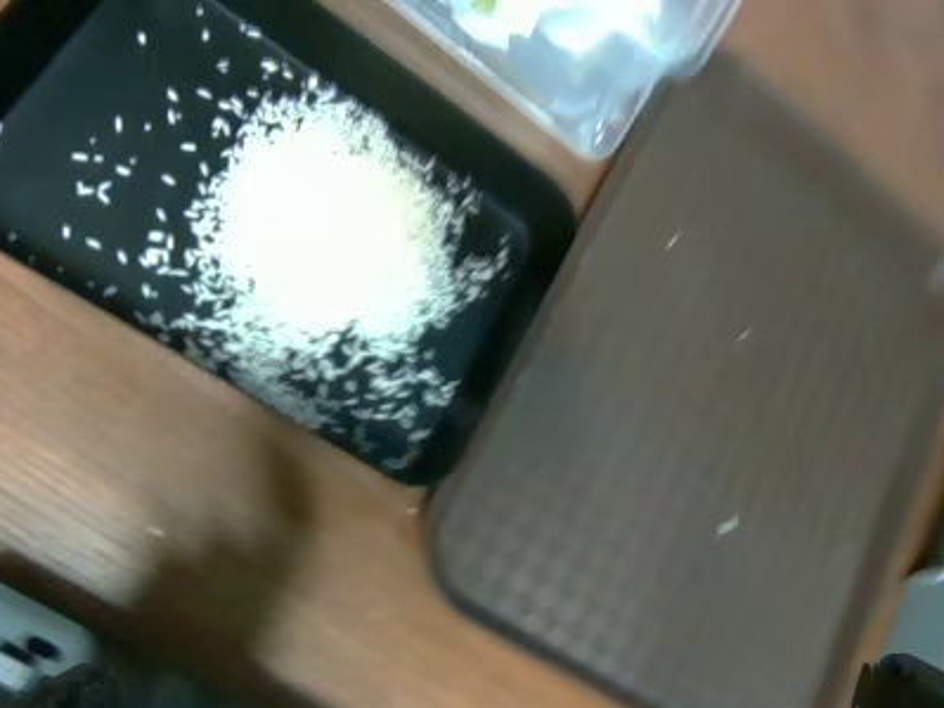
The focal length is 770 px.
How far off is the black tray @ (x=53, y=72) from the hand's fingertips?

391 mm

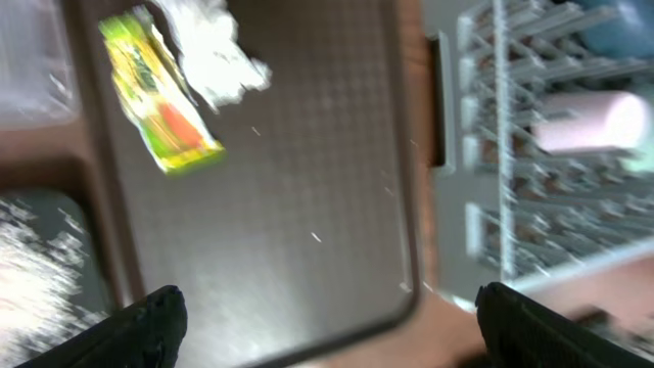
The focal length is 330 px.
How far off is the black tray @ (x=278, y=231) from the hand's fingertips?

248 mm

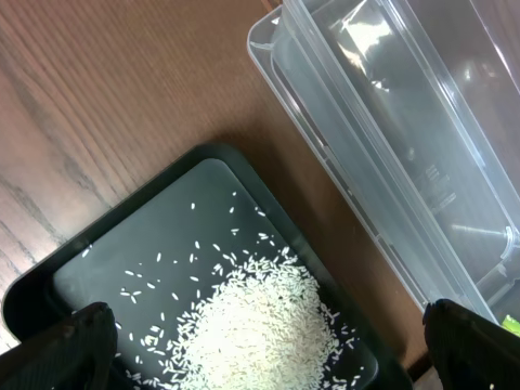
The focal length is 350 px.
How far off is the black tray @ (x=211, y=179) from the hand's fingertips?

193 mm

